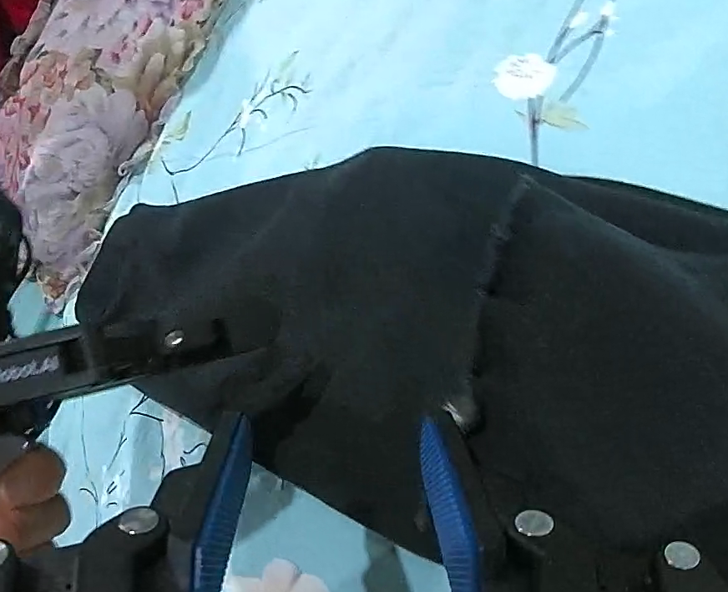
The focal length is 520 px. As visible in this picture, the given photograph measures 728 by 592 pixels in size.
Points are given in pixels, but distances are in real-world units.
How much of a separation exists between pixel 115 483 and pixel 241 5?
1.394 feet

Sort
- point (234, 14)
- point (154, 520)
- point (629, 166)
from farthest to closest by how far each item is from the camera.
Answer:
point (234, 14) → point (629, 166) → point (154, 520)

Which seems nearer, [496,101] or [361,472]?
[361,472]

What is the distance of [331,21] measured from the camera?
32.5 centimetres

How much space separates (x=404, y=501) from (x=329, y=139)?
0.684 feet

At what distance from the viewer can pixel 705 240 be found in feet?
0.443

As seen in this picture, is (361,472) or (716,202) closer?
(716,202)

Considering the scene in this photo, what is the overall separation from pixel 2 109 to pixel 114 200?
198 mm

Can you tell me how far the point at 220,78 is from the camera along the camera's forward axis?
42.4cm

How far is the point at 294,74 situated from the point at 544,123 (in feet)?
0.681

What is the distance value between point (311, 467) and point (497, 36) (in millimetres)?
222

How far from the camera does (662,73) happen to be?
171 millimetres

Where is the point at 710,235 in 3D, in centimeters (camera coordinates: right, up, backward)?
(10.9, 1.9, -13.4)

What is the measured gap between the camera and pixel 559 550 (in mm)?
70

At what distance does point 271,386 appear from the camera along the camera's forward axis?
8.95 inches

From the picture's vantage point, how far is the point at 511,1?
0.226 metres

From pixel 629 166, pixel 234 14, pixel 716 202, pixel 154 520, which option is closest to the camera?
pixel 154 520

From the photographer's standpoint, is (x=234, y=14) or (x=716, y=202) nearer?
(x=716, y=202)

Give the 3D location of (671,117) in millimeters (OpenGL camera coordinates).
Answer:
(121, 69, -166)

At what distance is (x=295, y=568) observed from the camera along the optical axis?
206mm

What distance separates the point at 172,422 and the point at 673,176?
0.930 ft

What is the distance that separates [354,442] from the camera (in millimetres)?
195

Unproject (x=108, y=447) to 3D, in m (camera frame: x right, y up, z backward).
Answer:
(-0.179, -0.108, -0.319)
